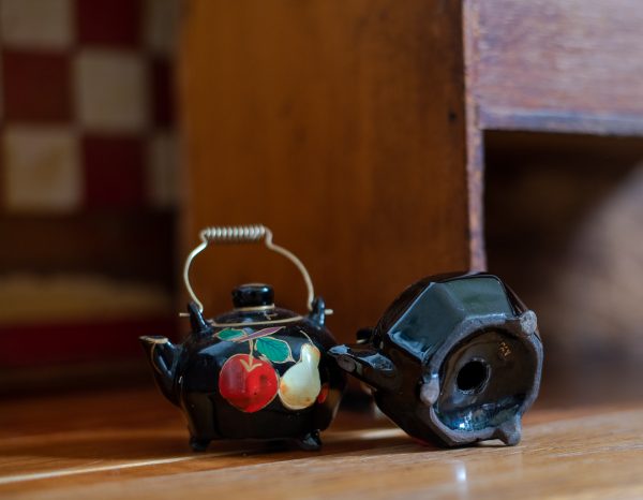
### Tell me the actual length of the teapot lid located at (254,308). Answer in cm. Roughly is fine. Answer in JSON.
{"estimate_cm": 3}

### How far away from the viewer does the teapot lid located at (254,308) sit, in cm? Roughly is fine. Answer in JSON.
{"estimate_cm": 48}

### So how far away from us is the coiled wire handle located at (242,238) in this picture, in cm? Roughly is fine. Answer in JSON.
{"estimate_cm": 50}

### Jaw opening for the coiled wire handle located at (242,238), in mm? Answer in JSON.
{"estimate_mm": 39}

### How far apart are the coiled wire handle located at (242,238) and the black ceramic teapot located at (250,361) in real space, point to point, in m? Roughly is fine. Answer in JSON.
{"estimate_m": 0.07}

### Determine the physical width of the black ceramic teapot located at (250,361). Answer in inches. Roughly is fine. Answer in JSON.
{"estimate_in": 2}

